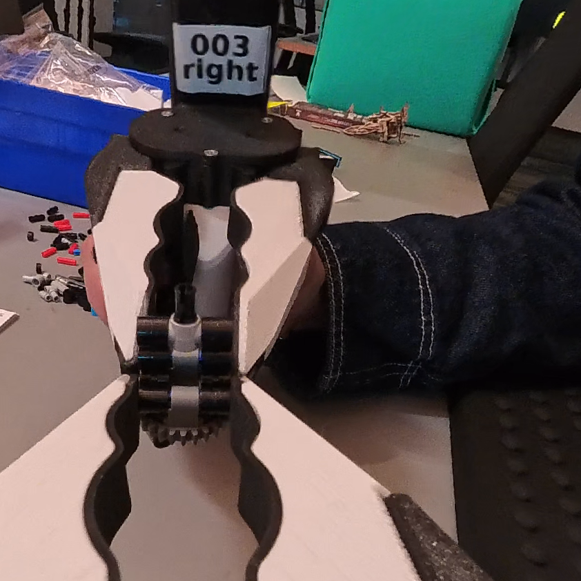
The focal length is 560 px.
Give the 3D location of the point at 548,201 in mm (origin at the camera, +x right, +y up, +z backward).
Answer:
(166, 48, -438)

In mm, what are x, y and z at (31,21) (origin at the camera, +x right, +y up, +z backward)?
(-294, 284, -671)

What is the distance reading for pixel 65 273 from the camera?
0.446m

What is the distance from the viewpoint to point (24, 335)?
13.84 inches

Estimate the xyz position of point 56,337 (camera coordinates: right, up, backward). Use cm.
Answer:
(-15.8, -3.2, -35.8)

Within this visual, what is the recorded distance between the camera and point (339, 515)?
8.6 cm

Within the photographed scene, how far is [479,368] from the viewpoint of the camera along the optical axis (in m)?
0.384

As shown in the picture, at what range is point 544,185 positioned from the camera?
45.6cm

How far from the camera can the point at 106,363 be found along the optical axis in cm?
34.4

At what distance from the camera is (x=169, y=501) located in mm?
250

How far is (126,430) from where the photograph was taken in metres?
0.112

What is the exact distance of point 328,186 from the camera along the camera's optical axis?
0.234m
